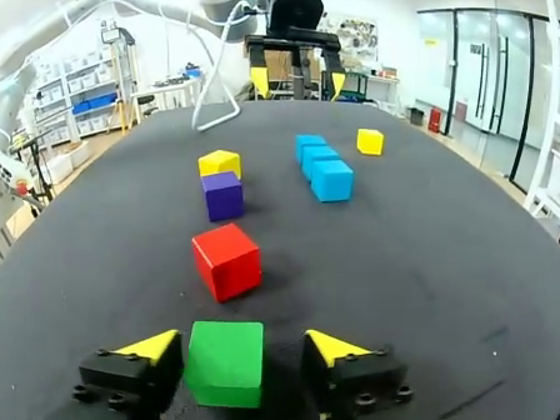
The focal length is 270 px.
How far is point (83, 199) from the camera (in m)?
0.272
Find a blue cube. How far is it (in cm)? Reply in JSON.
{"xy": [334, 176], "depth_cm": 22.3}
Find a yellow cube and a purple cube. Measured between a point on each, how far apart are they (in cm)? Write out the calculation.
Yellow cube: pixel (216, 161), depth ≈ 24.8 cm
Purple cube: pixel (223, 189), depth ≈ 20.4 cm
Gap in the image plane ≈ 3.8 cm
Depth gap = 24.8 − 20.4 = 4.4 cm
Straight-line distance = √(gap in the image plane² + depth gap²) = √(3.8² + 4.4²) = 5.8 cm
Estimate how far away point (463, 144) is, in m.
2.985
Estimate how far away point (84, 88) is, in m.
3.319
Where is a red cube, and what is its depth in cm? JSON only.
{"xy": [225, 254], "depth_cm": 14.2}
